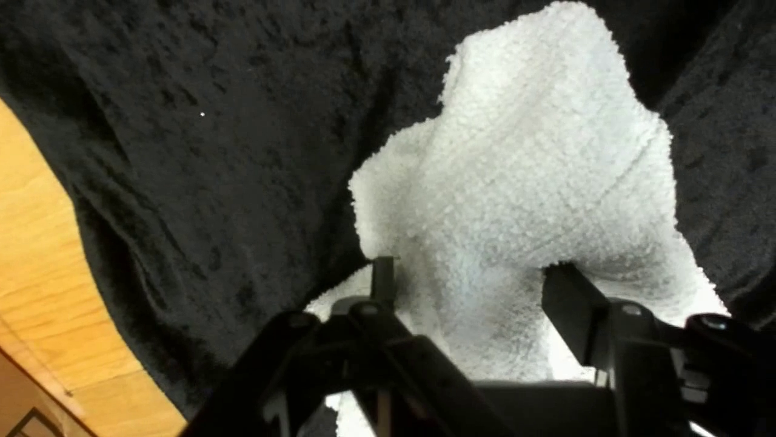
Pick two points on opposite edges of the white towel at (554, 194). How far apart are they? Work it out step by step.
True span: about 9.3 cm
Edges: (398, 268), (671, 140)
Apparent span = sqrt((671 - 398)^2 + (268 - 140)^2) = 302 px
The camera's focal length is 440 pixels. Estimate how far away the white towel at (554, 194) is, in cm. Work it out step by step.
Distance from the camera = focal length * true span / apparent span = 440 * 9.3 / 302 = 13.5 cm
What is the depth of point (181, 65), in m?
0.166
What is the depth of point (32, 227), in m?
0.199
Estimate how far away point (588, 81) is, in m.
0.130
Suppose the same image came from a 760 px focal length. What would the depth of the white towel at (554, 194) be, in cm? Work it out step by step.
Distance from the camera = focal length * true span / apparent span = 760 * 9.3 / 302 = 23.4 cm
